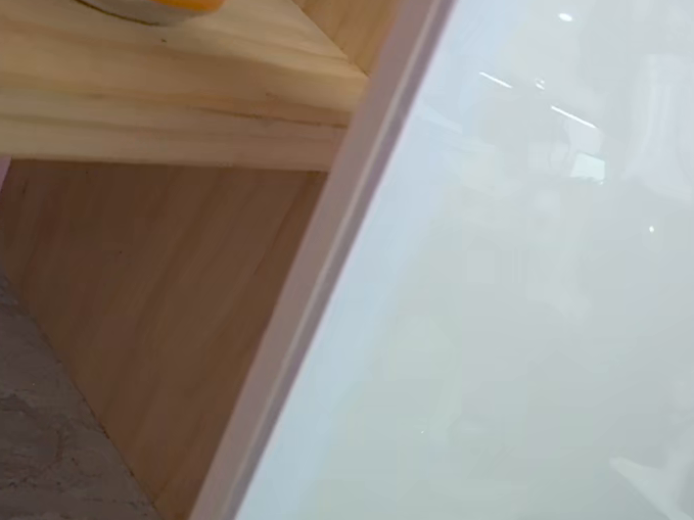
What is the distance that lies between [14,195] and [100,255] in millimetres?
75

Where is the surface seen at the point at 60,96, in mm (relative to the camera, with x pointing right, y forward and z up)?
(-51, 146, 29)

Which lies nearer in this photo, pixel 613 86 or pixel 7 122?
pixel 613 86

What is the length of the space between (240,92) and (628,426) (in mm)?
122

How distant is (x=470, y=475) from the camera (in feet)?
0.422

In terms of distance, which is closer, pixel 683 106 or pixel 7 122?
pixel 683 106

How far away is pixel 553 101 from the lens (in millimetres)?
96

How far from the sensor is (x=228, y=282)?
0.300m

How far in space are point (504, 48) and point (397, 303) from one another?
0.037m

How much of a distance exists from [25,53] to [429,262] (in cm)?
9.3

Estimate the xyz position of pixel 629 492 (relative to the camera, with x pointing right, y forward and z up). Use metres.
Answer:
(0.070, 0.160, -0.055)

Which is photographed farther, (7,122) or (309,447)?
(7,122)

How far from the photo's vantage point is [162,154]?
167 mm

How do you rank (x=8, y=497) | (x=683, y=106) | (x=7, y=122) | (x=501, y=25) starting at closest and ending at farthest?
(x=501, y=25) → (x=683, y=106) → (x=7, y=122) → (x=8, y=497)

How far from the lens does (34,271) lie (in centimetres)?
39.8

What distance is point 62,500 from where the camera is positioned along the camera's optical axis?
33.3cm

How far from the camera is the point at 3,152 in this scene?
145 millimetres

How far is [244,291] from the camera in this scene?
0.966ft

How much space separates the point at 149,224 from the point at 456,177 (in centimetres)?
25.5

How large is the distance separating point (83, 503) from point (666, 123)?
0.305 metres

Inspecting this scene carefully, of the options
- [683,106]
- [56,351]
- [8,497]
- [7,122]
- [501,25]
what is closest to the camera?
[501,25]

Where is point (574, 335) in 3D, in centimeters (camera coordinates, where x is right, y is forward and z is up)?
(4.3, 12.4, -1.3)

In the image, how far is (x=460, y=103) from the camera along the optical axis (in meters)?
0.090
